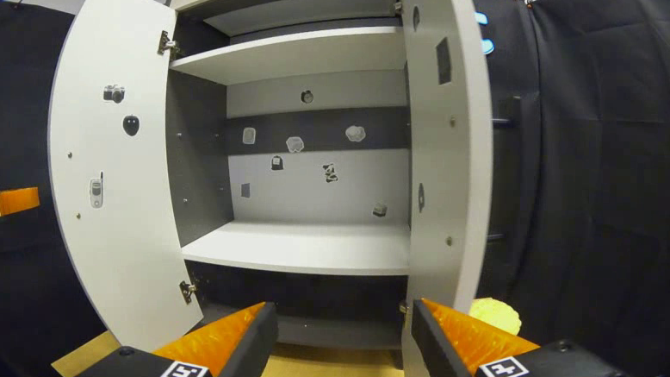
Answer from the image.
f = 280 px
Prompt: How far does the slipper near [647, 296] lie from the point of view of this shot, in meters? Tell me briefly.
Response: I don't see a slipper.

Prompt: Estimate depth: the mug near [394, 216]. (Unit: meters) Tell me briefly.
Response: I don't see the mug anywhere in the frame.

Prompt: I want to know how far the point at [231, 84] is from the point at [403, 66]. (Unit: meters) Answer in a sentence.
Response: The direct distance between the point at [231, 84] and the point at [403, 66] works out to 0.47m.

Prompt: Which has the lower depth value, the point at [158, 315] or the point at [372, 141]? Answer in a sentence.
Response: Of the point at [158, 315] and the point at [372, 141], the one in front from the camera's view is the point at [158, 315].

